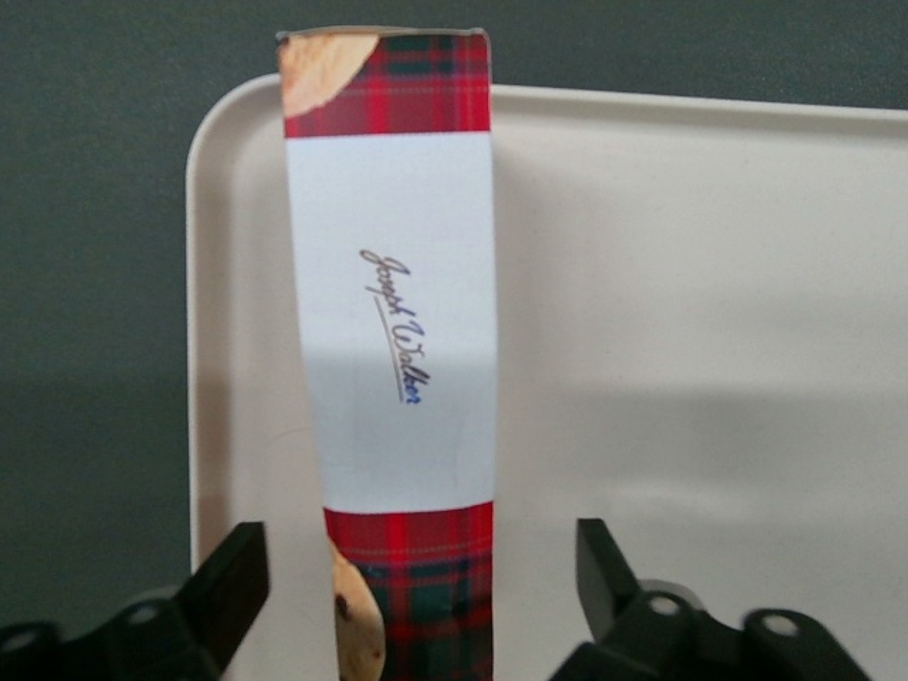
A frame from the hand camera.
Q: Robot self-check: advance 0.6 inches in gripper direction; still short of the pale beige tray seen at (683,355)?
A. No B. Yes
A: B.
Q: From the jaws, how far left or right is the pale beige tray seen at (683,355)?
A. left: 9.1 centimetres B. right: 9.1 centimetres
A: B.
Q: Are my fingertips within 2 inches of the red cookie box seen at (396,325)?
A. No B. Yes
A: A.
